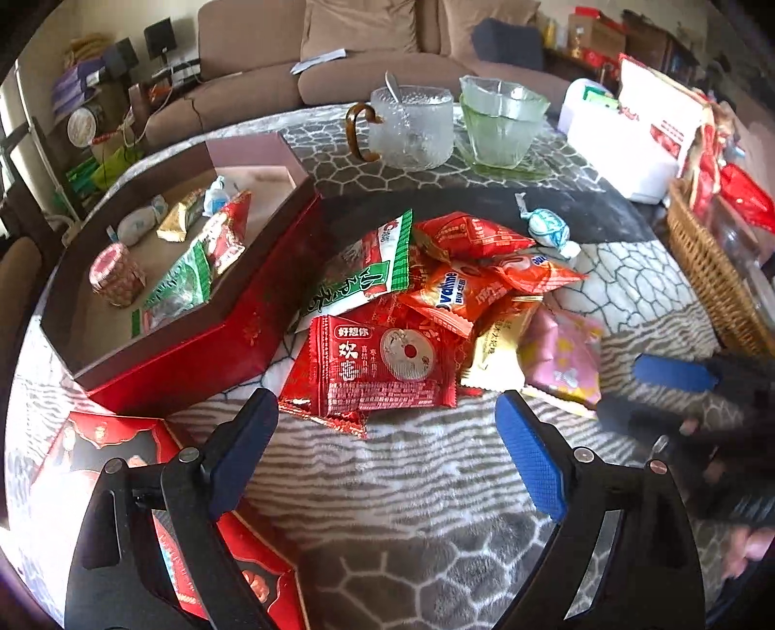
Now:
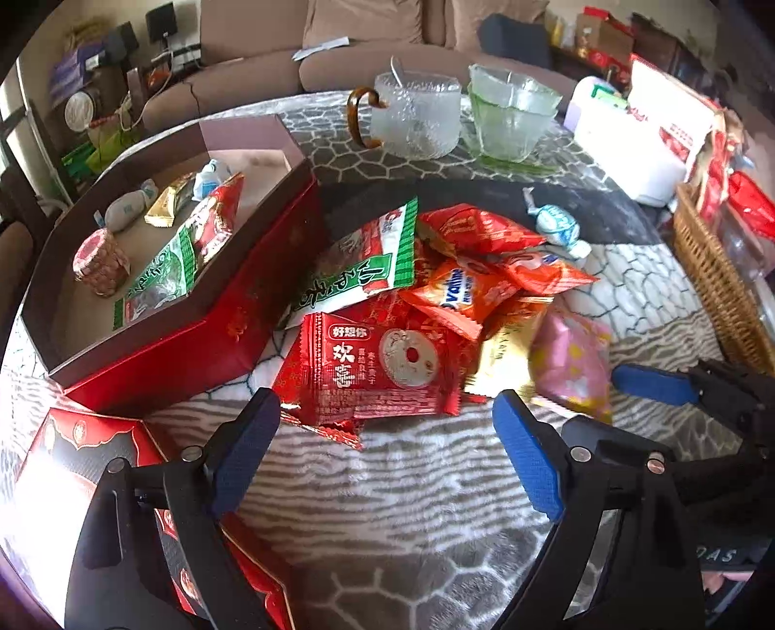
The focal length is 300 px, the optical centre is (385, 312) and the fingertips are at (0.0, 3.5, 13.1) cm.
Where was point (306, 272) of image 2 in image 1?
[313, 279]
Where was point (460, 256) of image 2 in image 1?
[453, 261]
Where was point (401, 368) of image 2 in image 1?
[400, 363]
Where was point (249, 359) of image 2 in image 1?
[262, 361]
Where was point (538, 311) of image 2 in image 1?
[528, 309]
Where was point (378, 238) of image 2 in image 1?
[377, 247]
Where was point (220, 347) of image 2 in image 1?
[236, 350]
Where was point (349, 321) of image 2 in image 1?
[353, 322]
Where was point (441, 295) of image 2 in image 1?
[435, 297]
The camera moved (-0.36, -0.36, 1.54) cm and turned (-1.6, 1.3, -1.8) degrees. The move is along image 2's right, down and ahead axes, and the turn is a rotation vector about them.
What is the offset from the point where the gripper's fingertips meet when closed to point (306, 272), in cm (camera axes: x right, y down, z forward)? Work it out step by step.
Same point in image 1: (313, 279)
Lens distortion: small
With the camera's turn undone = (313, 279) rotated by (1.6, -1.3, 1.8) degrees = (307, 268)
Parallax in y = 268 - 272 = -4 px, too small to triangulate
Estimated depth ≈ 18.3 cm
Right of the camera ≈ -5.0 cm
Down from the camera ≈ -2.5 cm
From the fingertips = (right, down, depth) - fingertips = (-5.0, -2.5, 18.3) - (0.0, 3.5, 13.1) = (-5.0, -6.0, 5.2) cm
Between the fingers? no
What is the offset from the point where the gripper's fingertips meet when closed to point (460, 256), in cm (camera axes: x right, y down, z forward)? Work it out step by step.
Same point in image 1: (453, 261)
Lens distortion: small
With the camera's turn undone = (453, 261) rotated by (1.6, -1.3, 1.8) degrees = (448, 255)
Parallax in x = 448 - 460 = -12 px
Pixels from centre = 448 - 385 = 63 px
Depth = (focal length · move right - pixels from centre · move ahead) / parallax = (300 · (-0.36) - 63 · 1.54) / (-12) = (-108 - 97.02) / (-12) = -205.02 / (-12) = 17.1 cm
Right of the camera ≈ 4.4 cm
Down from the camera ≈ -3.3 cm
From the fingertips = (right, down, depth) - fingertips = (4.4, -3.3, 17.1) - (0.0, 3.5, 13.1) = (4.4, -6.8, 4.0) cm
Between the fingers? no
